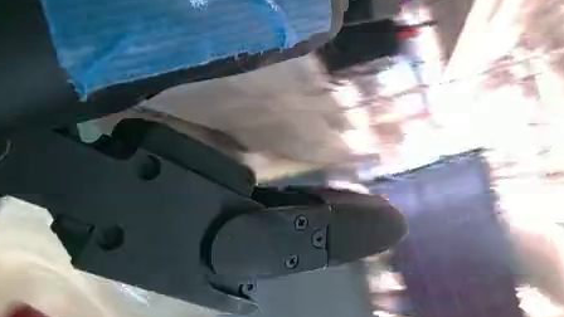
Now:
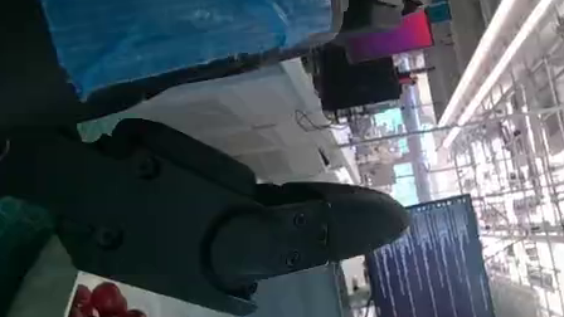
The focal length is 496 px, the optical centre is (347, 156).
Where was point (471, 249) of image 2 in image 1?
[486, 206]
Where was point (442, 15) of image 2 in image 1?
out of view
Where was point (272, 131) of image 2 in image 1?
[273, 100]
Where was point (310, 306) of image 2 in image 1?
[323, 278]
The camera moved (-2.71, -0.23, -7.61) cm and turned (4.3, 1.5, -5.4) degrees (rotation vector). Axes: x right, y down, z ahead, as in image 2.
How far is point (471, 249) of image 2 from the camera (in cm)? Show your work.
In image 1: (486, 206)
Lens distortion: small
With the camera's turn undone = (486, 206) rotated by (-4.3, -1.5, 5.4) degrees = (467, 256)
Shift in y = 256 − 249 = 7 px, too small to triangulate
Depth by eye ≈ 157.9 cm
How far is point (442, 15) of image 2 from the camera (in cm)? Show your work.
In image 1: out of view, so can't triangulate
Depth by eye ≈ 527.7 cm
